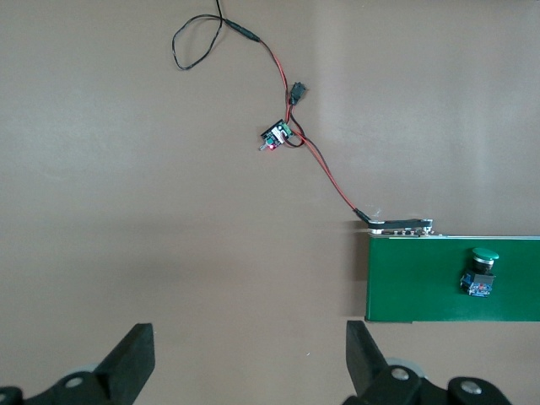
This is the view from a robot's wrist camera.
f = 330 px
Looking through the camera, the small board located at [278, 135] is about 59 cm away.
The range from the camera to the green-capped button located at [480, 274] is 54 cm.
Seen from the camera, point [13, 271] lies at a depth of 62 cm.
